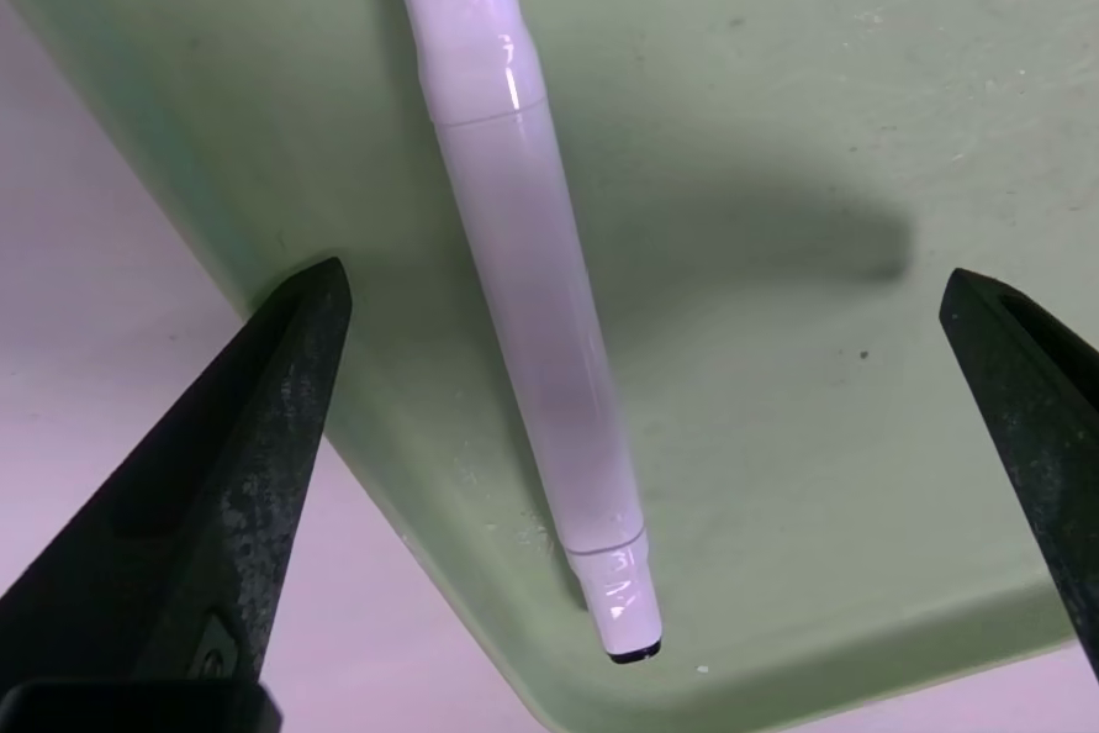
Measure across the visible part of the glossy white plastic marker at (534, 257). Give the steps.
Physical span ~ 1.6 cm
Edges: (478, 272), (579, 247)
Apparent span = sqrt((579 - 478)**2 + (272 - 247)**2) = 104 px
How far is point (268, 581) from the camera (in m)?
0.092
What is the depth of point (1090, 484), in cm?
8.7
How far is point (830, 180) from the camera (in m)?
0.126
